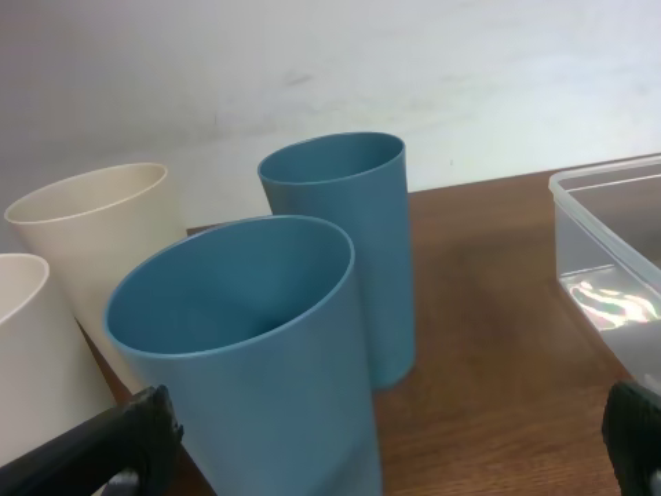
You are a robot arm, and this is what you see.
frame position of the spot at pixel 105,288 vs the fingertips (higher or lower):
higher
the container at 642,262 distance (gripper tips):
22 cm
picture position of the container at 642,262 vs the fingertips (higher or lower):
higher
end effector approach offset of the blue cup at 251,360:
4 cm
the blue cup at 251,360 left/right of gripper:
left
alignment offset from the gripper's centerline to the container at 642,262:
right by 14 cm and down by 5 cm
